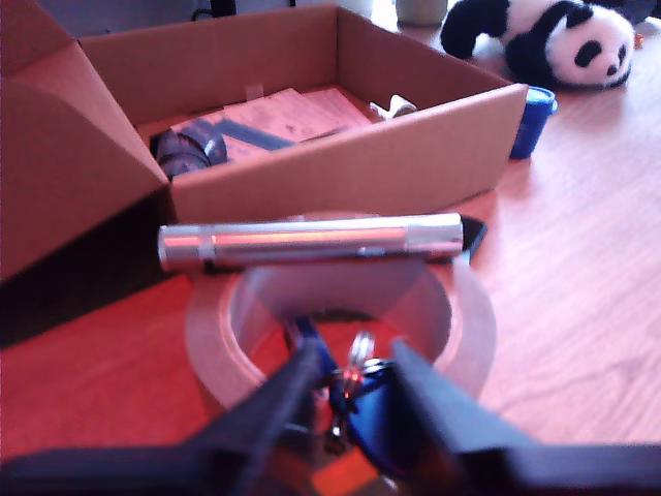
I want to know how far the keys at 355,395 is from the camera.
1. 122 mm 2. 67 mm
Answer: 1. 122 mm
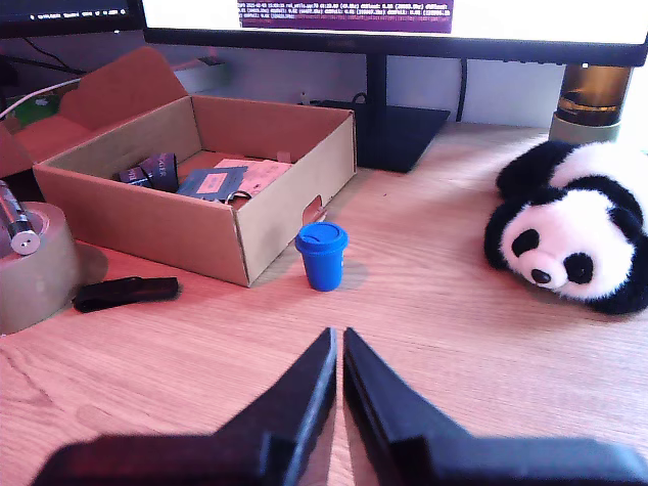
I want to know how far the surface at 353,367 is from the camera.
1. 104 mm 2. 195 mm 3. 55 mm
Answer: 1. 104 mm
